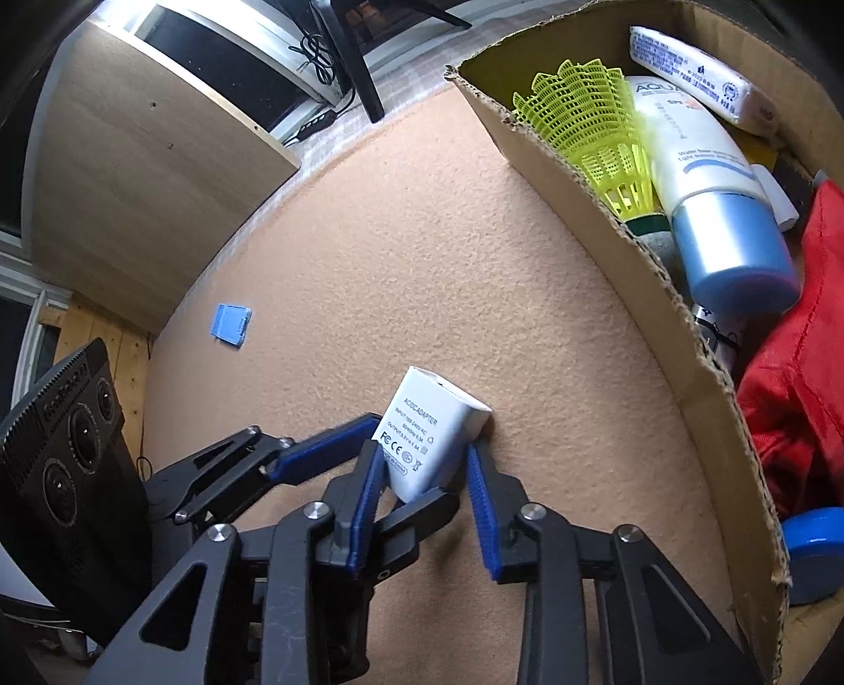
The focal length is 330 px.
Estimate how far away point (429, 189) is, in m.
0.177
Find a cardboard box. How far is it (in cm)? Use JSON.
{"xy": [701, 393], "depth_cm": 5.5}
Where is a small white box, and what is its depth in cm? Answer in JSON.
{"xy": [426, 429], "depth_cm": 11.8}
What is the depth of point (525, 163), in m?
0.112
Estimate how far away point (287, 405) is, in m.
0.207
